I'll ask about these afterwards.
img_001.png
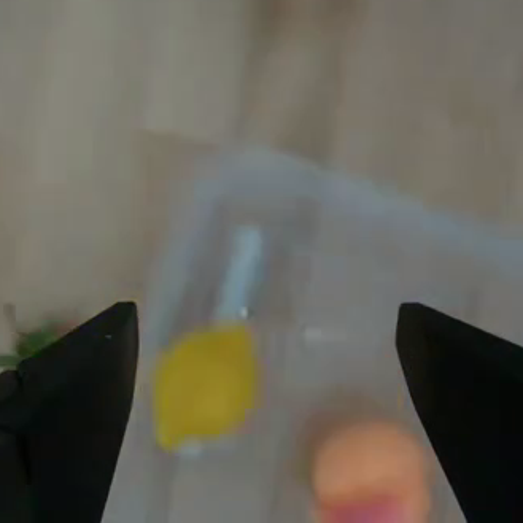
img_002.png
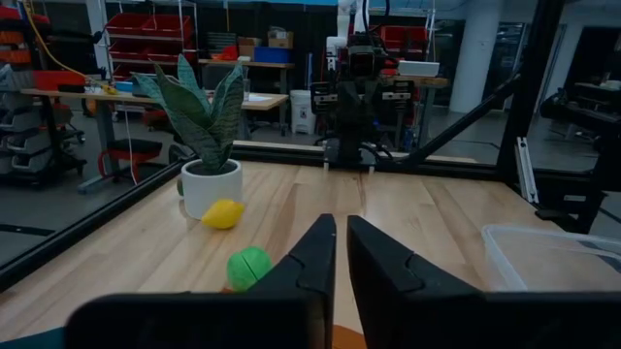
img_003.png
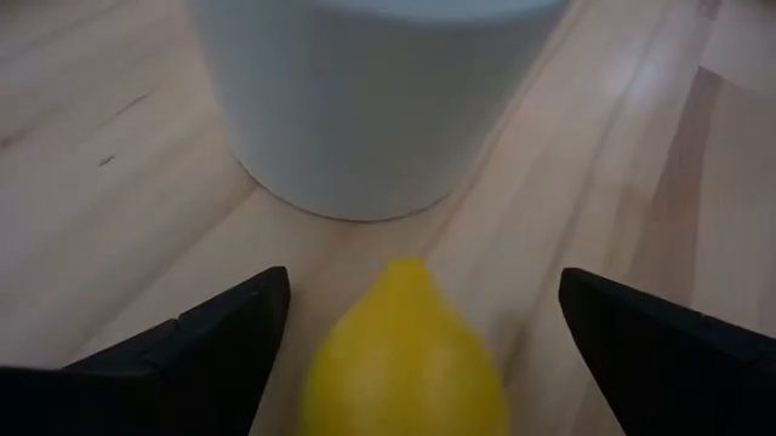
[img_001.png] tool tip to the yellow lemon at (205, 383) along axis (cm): 8.1
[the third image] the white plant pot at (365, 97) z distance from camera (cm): 7.1
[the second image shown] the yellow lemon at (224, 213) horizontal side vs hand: left
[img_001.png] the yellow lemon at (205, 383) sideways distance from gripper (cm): 1.7 left
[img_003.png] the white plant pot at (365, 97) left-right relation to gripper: left
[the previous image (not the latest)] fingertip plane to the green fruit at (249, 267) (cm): 17.8
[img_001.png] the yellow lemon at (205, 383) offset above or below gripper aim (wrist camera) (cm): 7.0 down
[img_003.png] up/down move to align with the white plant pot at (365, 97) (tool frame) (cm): 5.2 up
